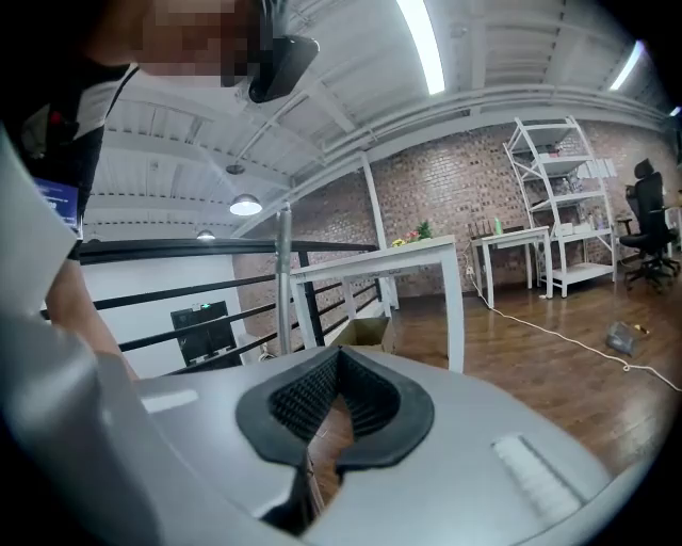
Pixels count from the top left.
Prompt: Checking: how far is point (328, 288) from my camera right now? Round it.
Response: ~140 cm.

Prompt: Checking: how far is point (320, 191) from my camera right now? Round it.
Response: ~293 cm.

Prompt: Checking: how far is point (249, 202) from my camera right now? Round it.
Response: ~205 cm.

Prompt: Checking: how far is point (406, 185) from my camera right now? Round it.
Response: ~211 cm.

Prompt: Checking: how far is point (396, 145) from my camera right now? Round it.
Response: ~207 cm.

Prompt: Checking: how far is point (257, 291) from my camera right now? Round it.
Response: ~448 cm.

